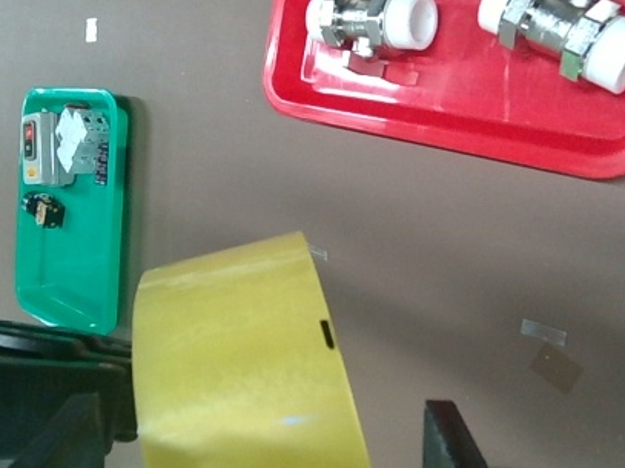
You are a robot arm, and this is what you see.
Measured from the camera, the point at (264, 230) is 0.589 meters away.
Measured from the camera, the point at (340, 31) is 0.463 meters away.
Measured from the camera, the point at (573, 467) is 0.412 meters away.
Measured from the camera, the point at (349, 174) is 0.516 meters away.
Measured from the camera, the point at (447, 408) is 0.144 meters away.
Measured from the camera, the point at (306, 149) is 0.546 meters away.
